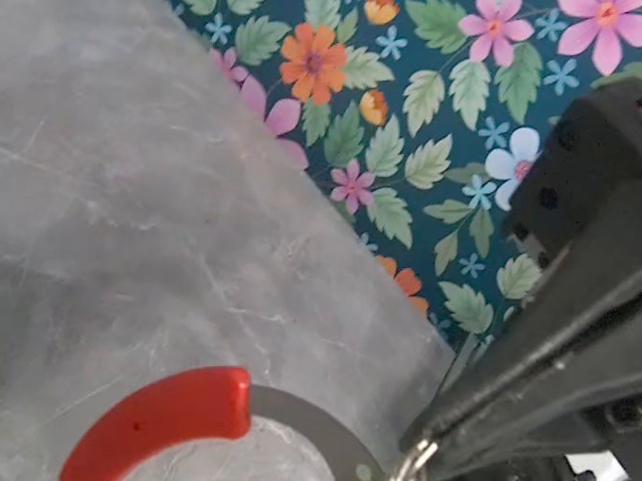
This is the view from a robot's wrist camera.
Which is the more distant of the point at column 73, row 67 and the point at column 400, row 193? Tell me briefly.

Looks like the point at column 400, row 193.

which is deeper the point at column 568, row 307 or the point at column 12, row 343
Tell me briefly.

Farther: the point at column 12, row 343

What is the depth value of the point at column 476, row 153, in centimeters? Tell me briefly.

Looks like 72.4 centimeters.

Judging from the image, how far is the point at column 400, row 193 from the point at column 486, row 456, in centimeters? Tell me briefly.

Approximately 64.7 centimeters.

